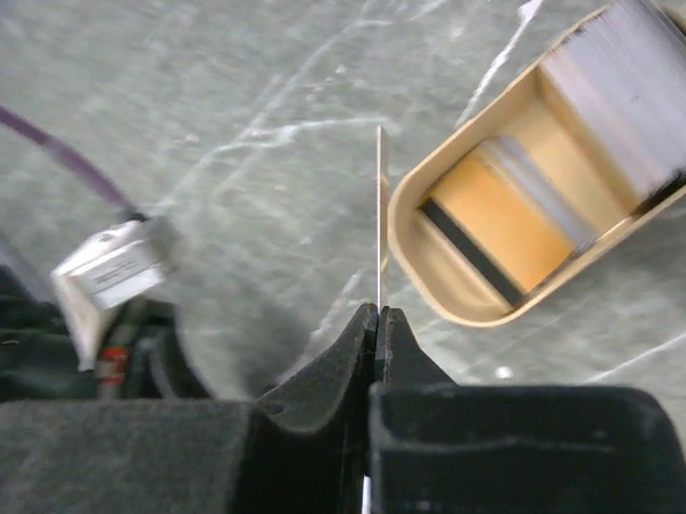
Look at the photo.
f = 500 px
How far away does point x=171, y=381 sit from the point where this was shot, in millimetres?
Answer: Around 278 millimetres.
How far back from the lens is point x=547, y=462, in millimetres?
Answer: It's roughly 29 millimetres from the lens.
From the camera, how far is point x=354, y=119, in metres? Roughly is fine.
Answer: Close to 0.35 metres.
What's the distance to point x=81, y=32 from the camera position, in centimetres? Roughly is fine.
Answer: The depth is 50 centimetres.
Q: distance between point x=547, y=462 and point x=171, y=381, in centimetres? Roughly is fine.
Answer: Estimated: 27 centimetres.
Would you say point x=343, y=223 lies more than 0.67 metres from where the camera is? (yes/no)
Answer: no
